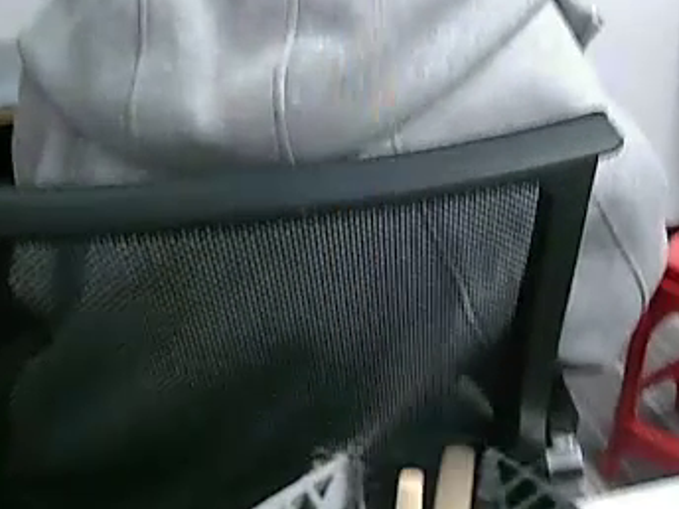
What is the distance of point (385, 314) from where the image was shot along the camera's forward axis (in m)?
0.457

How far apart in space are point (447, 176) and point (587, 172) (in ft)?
0.252

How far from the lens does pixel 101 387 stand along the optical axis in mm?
463

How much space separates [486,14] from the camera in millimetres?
530

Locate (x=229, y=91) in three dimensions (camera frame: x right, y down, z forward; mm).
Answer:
(-58, -86, 487)

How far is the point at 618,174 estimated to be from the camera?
537 mm

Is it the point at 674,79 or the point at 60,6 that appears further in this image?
the point at 674,79

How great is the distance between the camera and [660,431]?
1142 mm

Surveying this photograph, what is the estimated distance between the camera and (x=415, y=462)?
21.17 inches

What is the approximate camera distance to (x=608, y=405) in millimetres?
1268

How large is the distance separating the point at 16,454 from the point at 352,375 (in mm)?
188

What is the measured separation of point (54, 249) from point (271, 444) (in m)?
0.172

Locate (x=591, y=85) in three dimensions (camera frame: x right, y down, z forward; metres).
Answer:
(0.155, -0.104, 0.553)

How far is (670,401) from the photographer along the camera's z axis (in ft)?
3.968

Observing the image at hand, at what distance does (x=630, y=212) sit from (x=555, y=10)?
0.448 feet

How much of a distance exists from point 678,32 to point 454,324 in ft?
3.842

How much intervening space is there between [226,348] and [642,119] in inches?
48.09

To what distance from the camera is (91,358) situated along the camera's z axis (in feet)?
1.480

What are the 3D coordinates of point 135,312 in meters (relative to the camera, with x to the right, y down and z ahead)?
(-0.097, 0.028, 0.433)

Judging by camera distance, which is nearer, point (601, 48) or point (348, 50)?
point (348, 50)

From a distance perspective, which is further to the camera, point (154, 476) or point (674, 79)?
point (674, 79)
